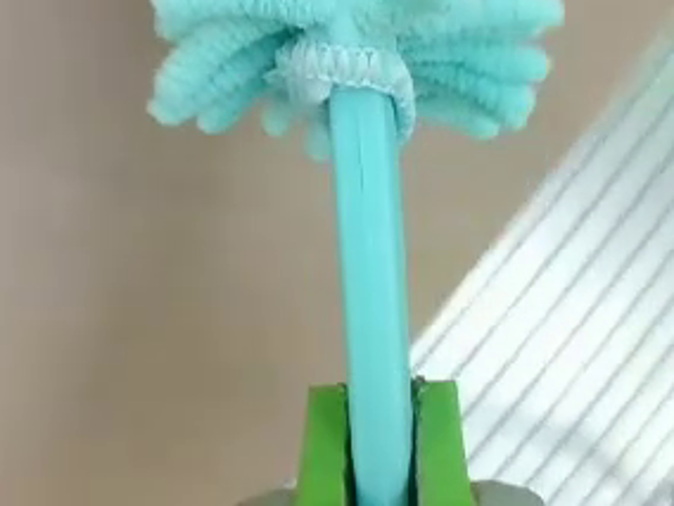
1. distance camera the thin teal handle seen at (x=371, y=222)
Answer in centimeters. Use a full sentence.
In this image, the depth of the thin teal handle seen at (x=371, y=222) is roughly 12.6 cm.
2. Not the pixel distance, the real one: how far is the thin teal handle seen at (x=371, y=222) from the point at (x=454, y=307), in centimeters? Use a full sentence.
The distance from the thin teal handle seen at (x=371, y=222) to the point at (x=454, y=307) is 54.7 cm.
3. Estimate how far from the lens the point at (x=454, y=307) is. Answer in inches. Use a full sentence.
The distance from the camera to the point at (x=454, y=307) is 26.2 in.
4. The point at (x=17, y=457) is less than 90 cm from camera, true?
Yes.
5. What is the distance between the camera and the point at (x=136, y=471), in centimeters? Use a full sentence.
The point at (x=136, y=471) sits 46.6 cm from the camera.
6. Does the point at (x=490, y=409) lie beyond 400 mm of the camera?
Yes.
